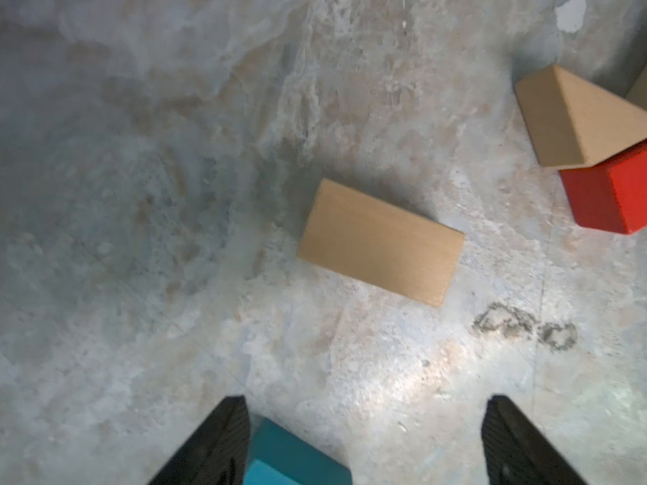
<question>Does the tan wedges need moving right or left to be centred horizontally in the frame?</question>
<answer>Left</answer>
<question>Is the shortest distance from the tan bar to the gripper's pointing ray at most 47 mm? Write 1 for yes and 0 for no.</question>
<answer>1</answer>
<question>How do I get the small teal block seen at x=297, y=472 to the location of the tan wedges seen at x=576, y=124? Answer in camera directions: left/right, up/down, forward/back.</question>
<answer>Right by 112 mm, up by 133 mm, back by 7 mm</answer>
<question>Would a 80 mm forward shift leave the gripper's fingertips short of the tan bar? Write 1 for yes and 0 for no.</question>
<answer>0</answer>
